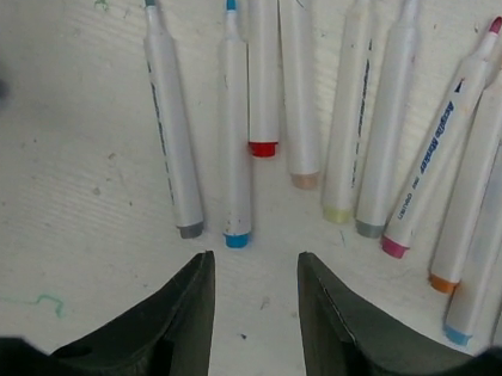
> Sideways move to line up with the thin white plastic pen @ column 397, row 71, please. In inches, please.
2.4 in right
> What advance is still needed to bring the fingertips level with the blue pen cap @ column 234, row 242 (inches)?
1.4 in
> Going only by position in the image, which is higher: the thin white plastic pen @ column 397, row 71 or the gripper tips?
the thin white plastic pen @ column 397, row 71
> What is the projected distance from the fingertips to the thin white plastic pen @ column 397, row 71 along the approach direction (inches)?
3.3 in
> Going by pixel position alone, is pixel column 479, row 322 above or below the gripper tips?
below
